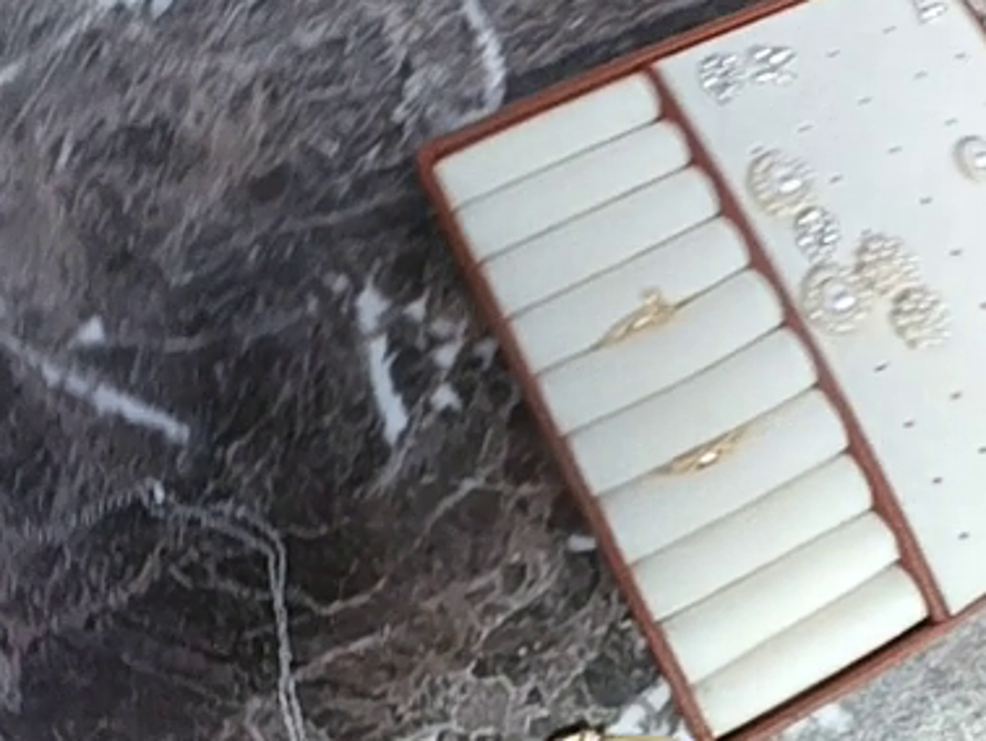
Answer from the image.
> If someone wrote a plus sign in front of their answer for the length of the cream-lined tray at <869, 280> minus the length of the jewelry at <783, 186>, did they err?
Options: no | yes
no
> Which side of centre would the cream-lined tray at <869, 280> appear on in a copy of this photo wrongly mirrored left-to-right once, left or right?
Options: left | right
left
> Which would leave less of the scene visible when the robot holds it up to its camera, the cream-lined tray at <869, 280> or the jewelry?
Options: the jewelry | the cream-lined tray
the cream-lined tray
> Does the jewelry appear somewhere other than left of the photo's centre?
Options: no | yes
yes
> Measured horizontally, which side edge of the photo is a longer distance from the jewelry: left or right?
Options: left | right
left
